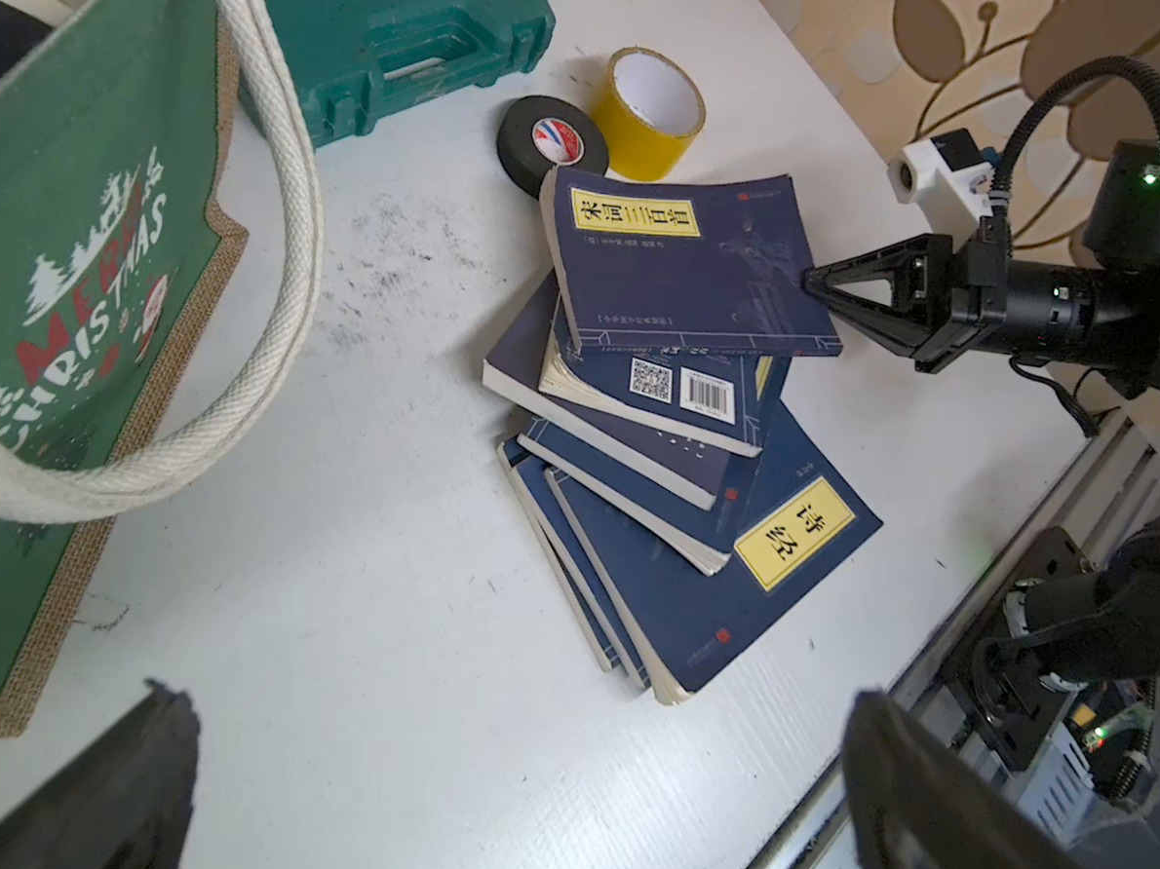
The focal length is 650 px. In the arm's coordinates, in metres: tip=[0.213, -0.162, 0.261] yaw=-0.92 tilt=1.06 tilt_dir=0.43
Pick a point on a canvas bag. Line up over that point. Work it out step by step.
Canvas bag: at (44, 340)
Where the gripper would land: (323, 767)
Offset right in the picture ≈ -0.106 m
Offset up in the picture ≈ 0.089 m
Picture right, in the arm's axes = (cos(yaw), sin(yaw)) = (cos(-0.92), sin(-0.92)) = (0.606, -0.796)
Picture up, in the arm's axes = (-sin(yaw), cos(yaw)) = (0.796, 0.606)
Move = offset right · picture right + offset up · picture up = -0.106 · (0.606, -0.796) + 0.089 · (0.796, 0.606) = (0.007, 0.138) m
Goal = tip + move = (0.213, -0.162) + (0.007, 0.138) = (0.220, -0.024) m
Distance to move = √(0.007² + 0.138²) = 0.138 m
Lined up to begin with (within 0.02 m)? 0.138 ≥ 0.02, so no
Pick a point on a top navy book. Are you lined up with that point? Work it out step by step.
Top navy book: at (692, 269)
Where the gripper would land: (323, 767)
Offset right in the picture ≈ 0.188 m
Offset up in the picture ≈ 0.262 m
Picture right, in the arm's axes = (cos(yaw), sin(yaw)) = (cos(-0.92), sin(-0.92)) = (0.606, -0.796)
Picture up, in the arm's axes = (-sin(yaw), cos(yaw)) = (0.796, 0.606)
Move = offset right · picture right + offset up · picture up = 0.188 · (0.606, -0.796) + 0.262 · (0.796, 0.606) = (0.322, 0.009) m
Goal = tip + move = (0.213, -0.162) + (0.322, 0.009) = (0.535, -0.153) m
Distance to move = √(0.322² + 0.009²) = 0.322 m
Lined up (within 0.02 m)? 0.322 ≥ 0.02, so no
